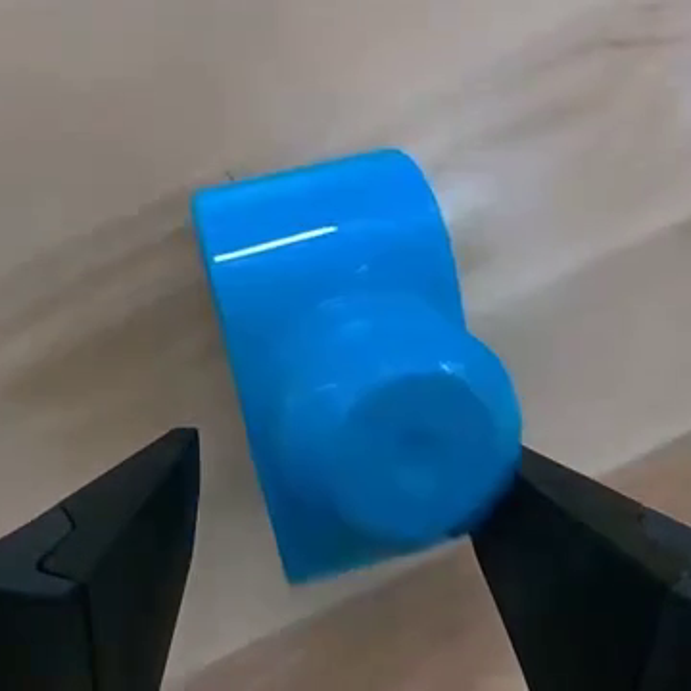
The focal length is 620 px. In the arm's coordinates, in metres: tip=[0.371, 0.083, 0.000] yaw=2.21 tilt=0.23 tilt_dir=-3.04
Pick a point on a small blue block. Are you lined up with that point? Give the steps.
Small blue block: pixel (334, 327)
Going straight down, the gripper lands at: (338, 459)
Gap right in the picture ~ -0.006 m
Gap up in the picture ~ 0.027 m
Picture right, in the arm's axes = (cos(yaw), sin(yaw)) = (cos(2.21), sin(2.21)) = (-0.597, 0.803)
Picture up, in the arm's axes = (-sin(yaw), cos(yaw)) = (-0.803, -0.597)
Move = gap right * picture right + gap up * picture up = -0.006 * (-0.597, 0.803) + 0.027 * (-0.803, -0.597) = (-0.018, -0.021) m
Target = tip + move = (0.371, 0.083) + (-0.018, -0.021) = (0.353, 0.062) m
Distance to move = sqrt((-0.018)**2 + (-0.021)**2) = 0.028 m
Lined up (within 0.02 m)? 0.028 >= 0.02, so no
